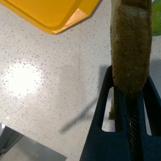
The estimated depth of the surface at (22,157) from the camera is 117.2 cm.
Measured point to point, the surface at (62,124) and the surface at (14,145) are 83.8 cm apart.
Out of the surface at (95,24) and the surface at (14,145), closest to the camera is the surface at (95,24).
A straight line from the surface at (159,68) to the surface at (95,24) would be 16.2 cm long.
Measured from the camera, the surface at (159,68) is 42.6 cm away.
Measured in 3D, the distance from the surface at (22,157) to the surface at (62,19) is 97.4 cm.
In this image, the depth of the surface at (62,124) is roughly 42.2 cm.
